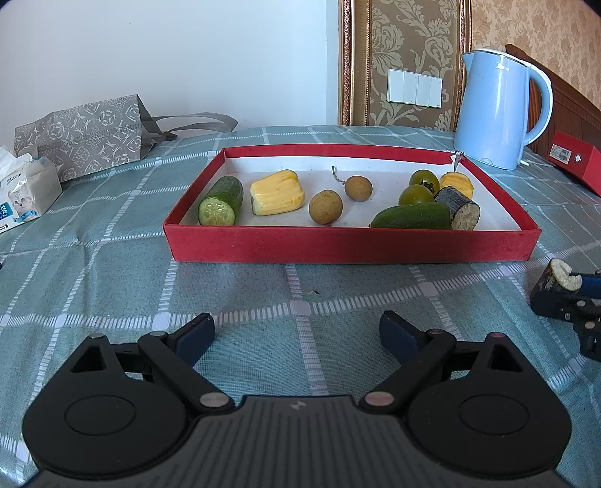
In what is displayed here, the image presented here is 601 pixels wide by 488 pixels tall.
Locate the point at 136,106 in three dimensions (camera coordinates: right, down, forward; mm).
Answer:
(-259, -232, 354)

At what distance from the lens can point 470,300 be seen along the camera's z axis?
6.65 inches

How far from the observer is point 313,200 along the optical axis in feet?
0.751

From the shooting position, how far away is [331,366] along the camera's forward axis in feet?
0.450

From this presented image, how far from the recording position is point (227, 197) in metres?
0.222

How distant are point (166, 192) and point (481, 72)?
1.867 ft

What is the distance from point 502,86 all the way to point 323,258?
0.498 meters

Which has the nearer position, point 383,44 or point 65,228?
point 65,228

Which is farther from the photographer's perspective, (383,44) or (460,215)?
(383,44)

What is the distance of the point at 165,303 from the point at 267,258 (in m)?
0.078

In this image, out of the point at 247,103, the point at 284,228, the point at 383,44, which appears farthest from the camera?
the point at 247,103

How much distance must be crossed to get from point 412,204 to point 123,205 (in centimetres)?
31.0

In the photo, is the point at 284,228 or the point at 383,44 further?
the point at 383,44

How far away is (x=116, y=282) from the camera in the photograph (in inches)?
7.31

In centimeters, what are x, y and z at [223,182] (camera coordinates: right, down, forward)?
(-6.7, -6.1, 24.3)

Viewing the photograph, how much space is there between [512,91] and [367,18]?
371mm

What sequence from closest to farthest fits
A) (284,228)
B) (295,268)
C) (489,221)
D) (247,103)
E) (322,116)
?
(284,228) → (295,268) → (489,221) → (247,103) → (322,116)

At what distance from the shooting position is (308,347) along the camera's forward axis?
0.147m

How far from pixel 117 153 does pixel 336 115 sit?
508 millimetres

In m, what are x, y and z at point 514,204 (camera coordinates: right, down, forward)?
(0.218, -0.046, 0.218)

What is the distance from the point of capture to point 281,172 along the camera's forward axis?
25.5 cm

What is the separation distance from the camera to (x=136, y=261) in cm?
20.4

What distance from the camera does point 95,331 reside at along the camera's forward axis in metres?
0.146
